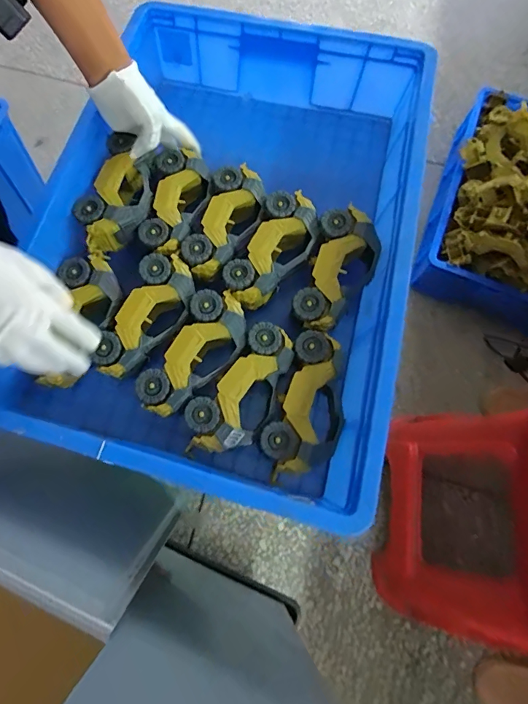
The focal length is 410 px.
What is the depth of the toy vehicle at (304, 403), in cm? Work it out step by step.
Endpoints: (328, 335), (274, 481)
True span: about 17.6 cm
Apparent span = sqrt((328 - 274)^2 + (481 - 335)^2) = 156 px
Distance = focal length * true span / apparent span = 410 * 17.6 / 156 = 46.3 cm
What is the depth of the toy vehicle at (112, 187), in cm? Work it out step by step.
Endpoints: (151, 154), (97, 256)
True span: about 14.9 cm
Apparent span = sqrt((151 - 97)^2 + (256 - 154)^2) = 115 px
Distance = focal length * true span / apparent span = 410 * 14.9 / 115 = 53.1 cm
